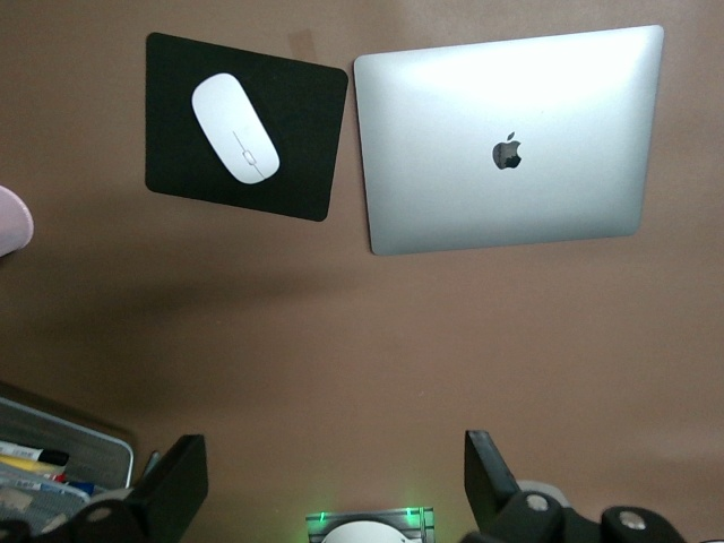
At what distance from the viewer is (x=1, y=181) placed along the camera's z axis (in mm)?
489

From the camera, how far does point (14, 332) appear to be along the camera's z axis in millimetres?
559

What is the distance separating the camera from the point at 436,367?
0.564 meters

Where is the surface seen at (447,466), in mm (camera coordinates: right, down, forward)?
(117, 272, 624)

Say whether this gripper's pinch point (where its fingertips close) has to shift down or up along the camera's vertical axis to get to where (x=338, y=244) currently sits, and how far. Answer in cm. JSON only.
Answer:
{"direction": "up", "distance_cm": 9.9}

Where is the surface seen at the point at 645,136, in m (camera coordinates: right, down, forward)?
(0.291, -0.146, 0.452)

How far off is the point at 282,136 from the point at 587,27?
1.054ft

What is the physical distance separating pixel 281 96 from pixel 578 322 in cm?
43.5

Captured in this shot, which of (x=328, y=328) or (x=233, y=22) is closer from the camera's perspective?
(x=233, y=22)

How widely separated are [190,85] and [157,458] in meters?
0.505

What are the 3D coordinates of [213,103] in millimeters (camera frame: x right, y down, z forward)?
(-153, -174, 438)

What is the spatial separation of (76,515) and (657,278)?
23.09 inches

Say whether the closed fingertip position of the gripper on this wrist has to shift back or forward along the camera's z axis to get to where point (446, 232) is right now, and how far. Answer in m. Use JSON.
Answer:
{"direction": "forward", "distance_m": 0.330}

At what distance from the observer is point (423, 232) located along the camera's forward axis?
49.5 cm

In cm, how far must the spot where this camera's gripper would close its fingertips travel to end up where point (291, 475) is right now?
53.3

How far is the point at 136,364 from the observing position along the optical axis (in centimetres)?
57.3

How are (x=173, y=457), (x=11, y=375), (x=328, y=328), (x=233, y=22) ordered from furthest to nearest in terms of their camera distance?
(x=11, y=375) → (x=328, y=328) → (x=233, y=22) → (x=173, y=457)

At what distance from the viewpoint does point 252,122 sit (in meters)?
0.442

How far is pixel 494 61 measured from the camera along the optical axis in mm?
429

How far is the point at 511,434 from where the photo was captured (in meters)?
0.602

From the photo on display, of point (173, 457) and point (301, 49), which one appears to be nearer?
point (173, 457)

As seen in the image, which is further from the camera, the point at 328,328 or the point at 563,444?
the point at 563,444

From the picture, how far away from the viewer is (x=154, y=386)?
0.584 meters

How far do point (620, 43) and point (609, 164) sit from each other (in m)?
0.115

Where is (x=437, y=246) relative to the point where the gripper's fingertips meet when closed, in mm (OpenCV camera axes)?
(92, -97, 336)

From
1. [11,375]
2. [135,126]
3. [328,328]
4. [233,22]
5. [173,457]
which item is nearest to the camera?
[173,457]

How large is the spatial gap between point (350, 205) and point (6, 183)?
1.274ft
